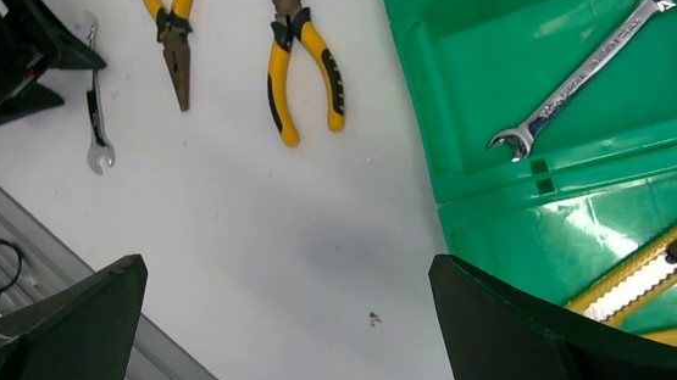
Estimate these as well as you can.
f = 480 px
- Is pulling the wrench at pixel [521, 138] to the left in the photo a way to move it away from the pliers at pixel [173, 28]?
A. yes
B. no
- B.
- If the pliers at pixel [173, 28] were pushed sideways until it fit snugly against the wrench at pixel [521, 138], which way would it travel in the photo, left or right?
A. right
B. left
- A.
- Suppose the wrist-camera picture is spun 180 degrees. Of the wrench at pixel [521, 138] or the pliers at pixel [173, 28], which ends up closer to the image's top?
A. the pliers
B. the wrench
- B.
